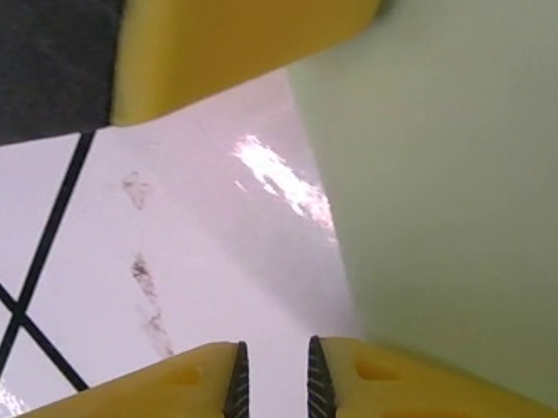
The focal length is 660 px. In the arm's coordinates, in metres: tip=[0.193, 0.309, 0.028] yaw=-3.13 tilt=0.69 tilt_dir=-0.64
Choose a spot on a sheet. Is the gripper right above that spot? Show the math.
Sheet: pixel (517, 158)
Going straight down, the gripper lands at: (342, 331)
Gap right in the picture ≈ 0.028 m
Gap up in the picture ≈ 0.030 m
Picture right, in the arm's axes = (cos(yaw), sin(yaw)) = (cos(-3.13), sin(-3.13)) = (-1.000, -0.012)
Picture up, in the arm's axes = (-sin(yaw), cos(yaw)) = (0.012, -1.000)
Move = gap right · picture right + gap up · picture up = 0.028 · (-1.000, -0.012) + 0.030 · (0.012, -1.000) = (-0.028, -0.030) m
Target = tip + move = (0.193, 0.309) + (-0.028, -0.030) = (0.165, 0.279) m
Distance to move = √((-0.028)² + (-0.030)²) = 0.041 m
Lined up (within 0.02 m)? 0.041 ≥ 0.02, so no
